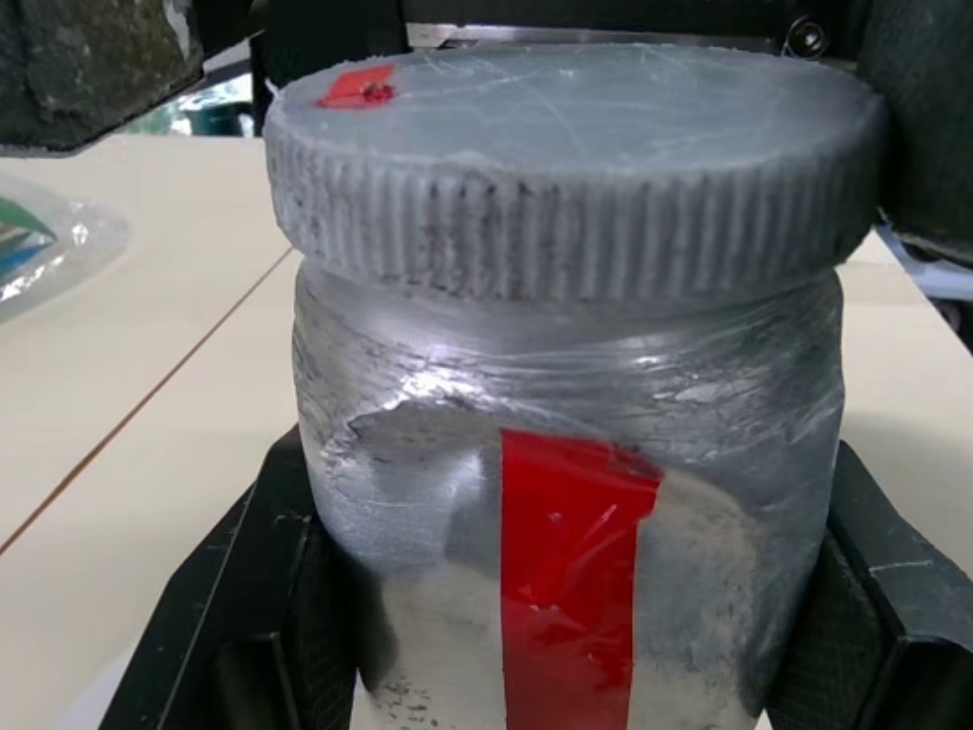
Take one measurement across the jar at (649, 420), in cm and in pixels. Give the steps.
Real span ≈ 4.7 cm
Endpoints: (301, 420), (838, 420)
Span in pixels = 838 - 301 = 537 px
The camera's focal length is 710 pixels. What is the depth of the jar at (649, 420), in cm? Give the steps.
Distance = focal length × real span / span in pixels = 710 × 4.7 / 537 = 6.2 cm
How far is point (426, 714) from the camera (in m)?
0.072
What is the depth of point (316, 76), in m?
0.066
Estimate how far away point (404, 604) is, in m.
0.065
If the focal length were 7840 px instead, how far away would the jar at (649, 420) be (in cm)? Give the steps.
Distance = focal length × real span / span in pixels = 7840 × 4.7 / 537 = 68.6 cm
